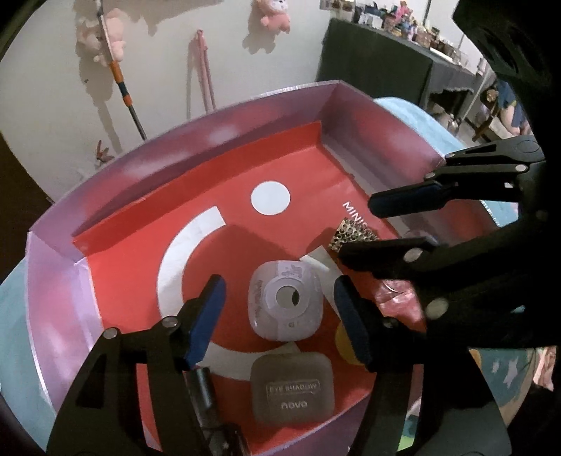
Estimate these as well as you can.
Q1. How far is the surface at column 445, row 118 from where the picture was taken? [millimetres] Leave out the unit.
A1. 1275

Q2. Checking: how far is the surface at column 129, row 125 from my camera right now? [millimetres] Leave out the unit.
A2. 790

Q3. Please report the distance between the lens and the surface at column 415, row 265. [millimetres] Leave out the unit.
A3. 73

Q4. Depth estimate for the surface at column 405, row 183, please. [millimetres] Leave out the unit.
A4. 171

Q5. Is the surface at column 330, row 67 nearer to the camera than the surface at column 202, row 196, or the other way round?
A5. surface at column 202, row 196

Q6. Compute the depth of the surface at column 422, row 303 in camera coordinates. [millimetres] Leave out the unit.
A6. 63

